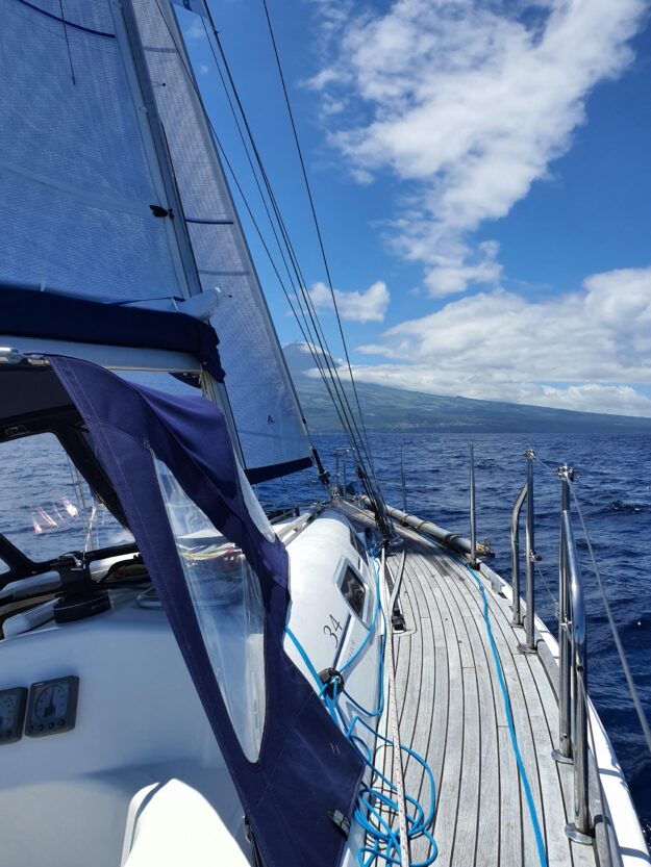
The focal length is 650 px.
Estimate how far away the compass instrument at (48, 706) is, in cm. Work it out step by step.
Opposite edges: (51, 679), (51, 734)
Real size ≈ 12.7 cm
Apparent size = 734 - 679 = 55 px
Distance from the camera = focal length × real size / apparent size = 650 × 12.7 / 55 = 150.1 cm
